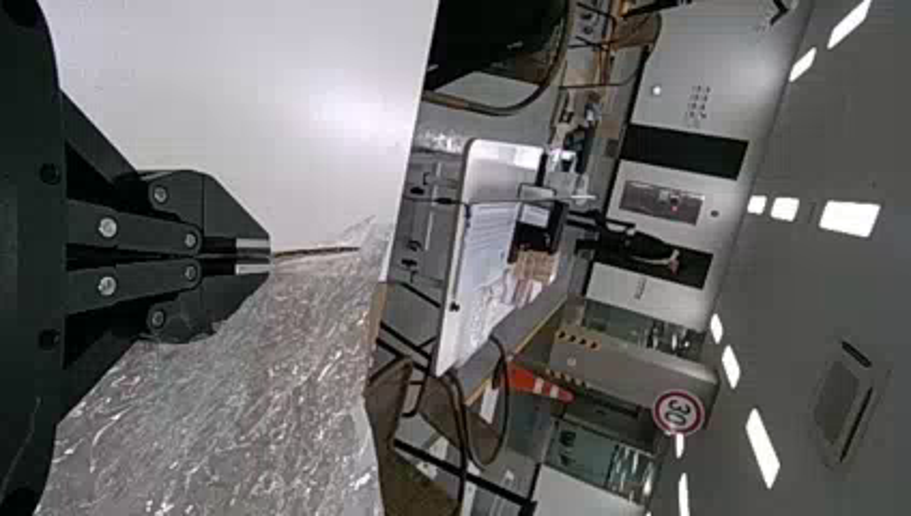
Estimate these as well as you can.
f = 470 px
breadth of the round sign: 0.4 metres
the round sign z distance from camera: 4.5 metres
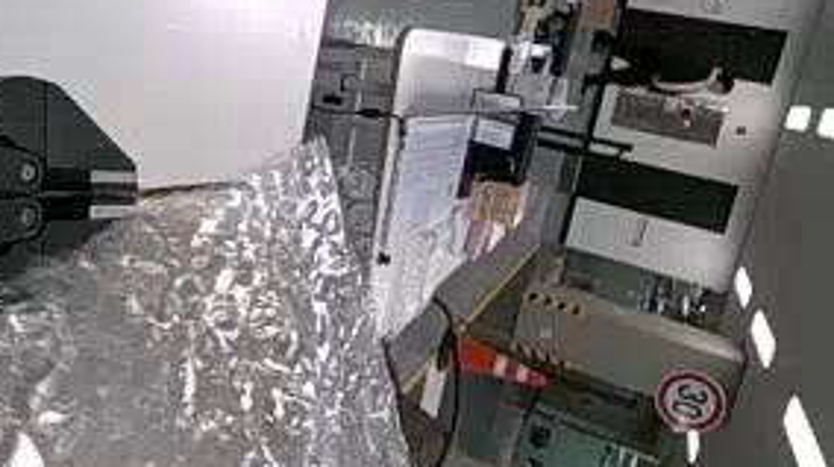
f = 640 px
the round sign z distance from camera: 4.5 metres
